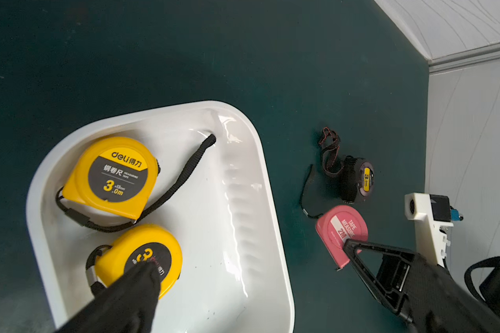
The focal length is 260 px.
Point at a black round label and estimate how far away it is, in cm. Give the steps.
Position in the image: (152, 251)
Edges: (130, 254), (171, 264)
Apparent size = √((171 − 130)² + (264 − 254)²) = 42 px
True size ≈ 3.1 cm
Depth = focal length × true size ÷ apparent size = 260 × 3.1 ÷ 42 = 19.2 cm
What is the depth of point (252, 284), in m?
0.291
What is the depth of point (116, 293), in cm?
7.6
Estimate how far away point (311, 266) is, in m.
0.363
